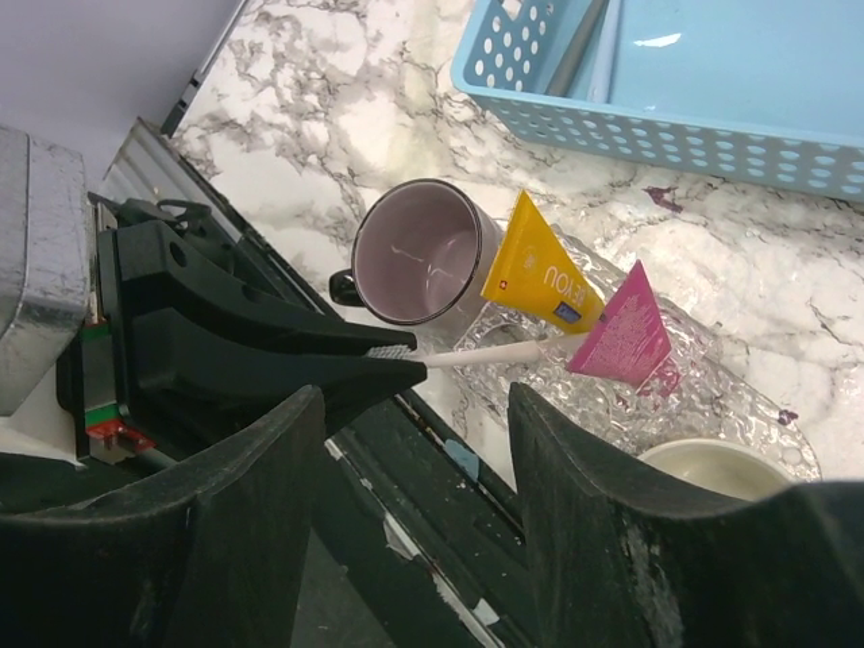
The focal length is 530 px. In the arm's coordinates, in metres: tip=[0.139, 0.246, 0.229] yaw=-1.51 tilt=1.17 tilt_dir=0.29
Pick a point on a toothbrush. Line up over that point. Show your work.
Toothbrush: at (604, 64)
Spot straight below the gripper: (594, 427)
Error right in the picture ≈ 0.032 m
Error up in the picture ≈ 0.242 m
Picture right, in the arm's axes = (cos(yaw), sin(yaw)) = (cos(-1.51), sin(-1.51)) = (0.061, -0.998)
Picture up, in the arm's axes = (-sin(yaw), cos(yaw)) = (0.998, 0.061)
Move = error right × picture right + error up × picture up = 0.032 × (0.061, -0.998) + 0.242 × (0.998, 0.061) = (0.243, -0.017) m
Goal = tip + move = (0.139, 0.246) + (0.243, -0.017) = (0.382, 0.229) m
Distance to move = √(0.243² + (-0.017)²) = 0.244 m
Lined up already (within 0.02 m)? 0.244 ≥ 0.02, so no
